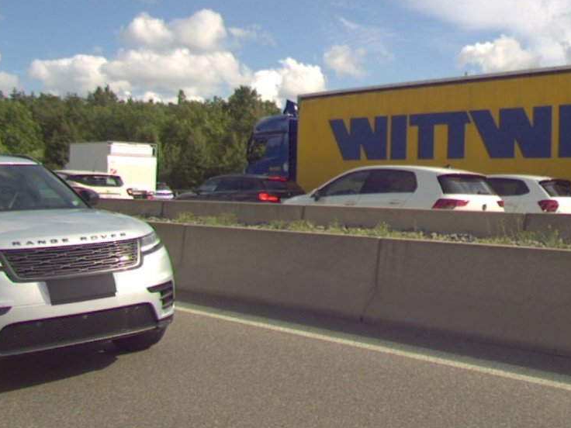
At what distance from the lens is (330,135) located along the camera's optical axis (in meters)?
22.9

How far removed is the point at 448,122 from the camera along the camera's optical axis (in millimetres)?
19500

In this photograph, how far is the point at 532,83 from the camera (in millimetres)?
17531

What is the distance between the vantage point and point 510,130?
18.0m

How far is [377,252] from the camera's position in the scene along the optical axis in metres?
7.62

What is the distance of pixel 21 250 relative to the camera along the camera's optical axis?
8111mm

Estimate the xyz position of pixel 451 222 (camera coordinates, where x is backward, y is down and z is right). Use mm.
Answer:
(-8460, 98, 1863)

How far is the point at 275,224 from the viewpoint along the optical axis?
10.8m

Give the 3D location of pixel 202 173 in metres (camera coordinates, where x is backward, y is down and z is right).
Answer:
(-61.51, -3.11, -6.21)

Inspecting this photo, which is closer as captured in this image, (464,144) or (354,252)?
(354,252)

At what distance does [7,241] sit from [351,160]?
15.0 meters

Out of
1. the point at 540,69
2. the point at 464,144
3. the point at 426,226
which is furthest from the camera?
the point at 464,144

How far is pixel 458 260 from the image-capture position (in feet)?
22.5

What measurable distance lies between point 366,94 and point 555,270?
52.8ft

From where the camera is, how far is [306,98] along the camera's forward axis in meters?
23.7

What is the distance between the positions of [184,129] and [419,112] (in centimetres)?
4711

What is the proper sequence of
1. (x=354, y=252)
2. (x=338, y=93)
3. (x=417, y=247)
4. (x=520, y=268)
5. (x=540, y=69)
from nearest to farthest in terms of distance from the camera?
(x=520, y=268), (x=417, y=247), (x=354, y=252), (x=540, y=69), (x=338, y=93)

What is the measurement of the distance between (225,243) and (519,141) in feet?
34.6

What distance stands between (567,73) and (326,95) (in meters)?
8.11

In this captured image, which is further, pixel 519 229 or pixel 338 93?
pixel 338 93

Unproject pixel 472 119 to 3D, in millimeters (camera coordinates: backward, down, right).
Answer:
(-18926, -2291, 4725)

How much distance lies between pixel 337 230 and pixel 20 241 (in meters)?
3.21

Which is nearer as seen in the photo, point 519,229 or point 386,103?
point 519,229
